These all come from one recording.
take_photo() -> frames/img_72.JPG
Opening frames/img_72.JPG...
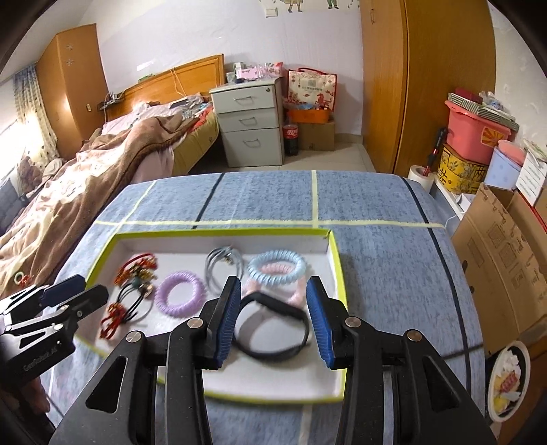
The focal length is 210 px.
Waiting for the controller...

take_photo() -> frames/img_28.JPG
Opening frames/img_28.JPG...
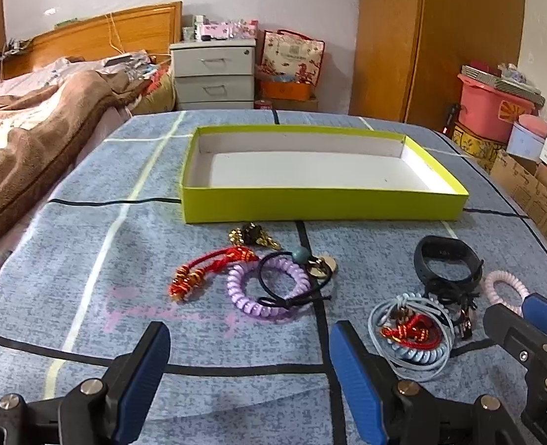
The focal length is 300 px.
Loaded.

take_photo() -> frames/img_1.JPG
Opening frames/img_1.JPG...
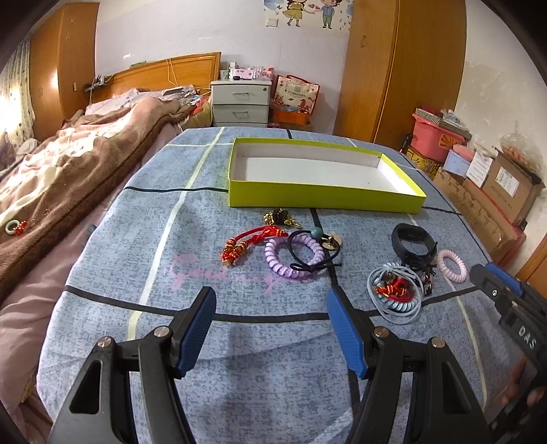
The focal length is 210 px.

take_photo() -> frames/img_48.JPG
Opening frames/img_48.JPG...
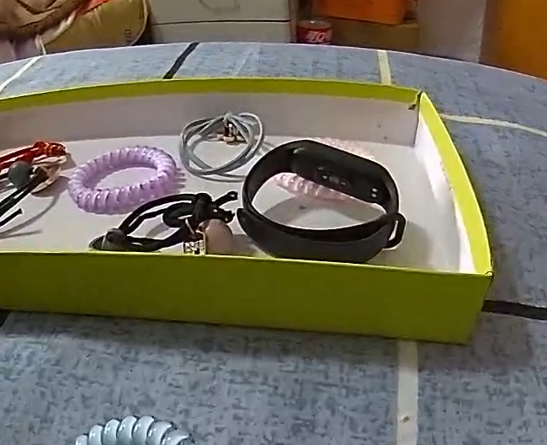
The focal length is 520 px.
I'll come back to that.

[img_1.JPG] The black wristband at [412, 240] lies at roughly 0.220 m from the camera.
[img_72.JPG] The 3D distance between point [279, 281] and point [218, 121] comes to 1.273 m.
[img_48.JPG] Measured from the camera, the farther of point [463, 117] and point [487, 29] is point [487, 29].
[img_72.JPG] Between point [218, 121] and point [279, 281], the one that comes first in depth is point [279, 281].
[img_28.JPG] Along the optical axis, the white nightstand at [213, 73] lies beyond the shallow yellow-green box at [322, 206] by 1.032 m.
